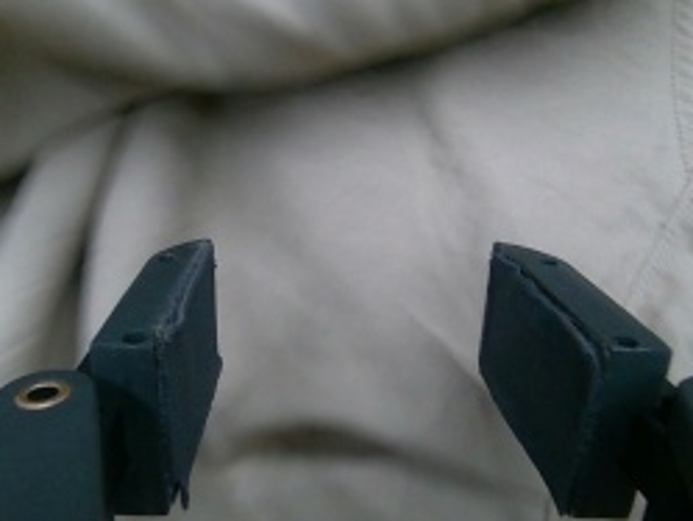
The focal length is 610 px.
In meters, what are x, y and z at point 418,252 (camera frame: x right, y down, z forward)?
(0.016, -0.002, 0.135)

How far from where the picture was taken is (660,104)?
0.160 metres

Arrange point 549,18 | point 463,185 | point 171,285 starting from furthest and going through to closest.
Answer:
1. point 549,18
2. point 463,185
3. point 171,285

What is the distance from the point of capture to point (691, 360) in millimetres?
123

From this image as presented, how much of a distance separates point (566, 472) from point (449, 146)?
0.099m

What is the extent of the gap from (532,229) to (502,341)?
4.7cm

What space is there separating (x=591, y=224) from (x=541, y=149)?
29mm

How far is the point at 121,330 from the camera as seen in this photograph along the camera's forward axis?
72 millimetres

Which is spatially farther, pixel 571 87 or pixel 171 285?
pixel 571 87

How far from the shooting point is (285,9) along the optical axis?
0.153 meters

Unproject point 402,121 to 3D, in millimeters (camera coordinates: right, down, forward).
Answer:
(15, -38, 166)

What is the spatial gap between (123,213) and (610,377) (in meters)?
0.109

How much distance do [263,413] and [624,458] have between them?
0.059 metres

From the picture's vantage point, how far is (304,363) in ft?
0.385

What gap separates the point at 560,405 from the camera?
0.261 feet

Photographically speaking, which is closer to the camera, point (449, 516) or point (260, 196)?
point (449, 516)

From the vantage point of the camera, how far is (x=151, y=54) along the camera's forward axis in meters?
0.145

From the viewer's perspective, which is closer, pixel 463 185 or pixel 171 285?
pixel 171 285

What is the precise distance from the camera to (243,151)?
0.160 meters

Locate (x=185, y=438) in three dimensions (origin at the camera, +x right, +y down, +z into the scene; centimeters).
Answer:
(-2.1, 2.3, 7.6)

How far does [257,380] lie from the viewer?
114 mm

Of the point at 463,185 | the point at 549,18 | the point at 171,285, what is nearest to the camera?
the point at 171,285

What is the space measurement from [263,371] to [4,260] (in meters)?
0.064
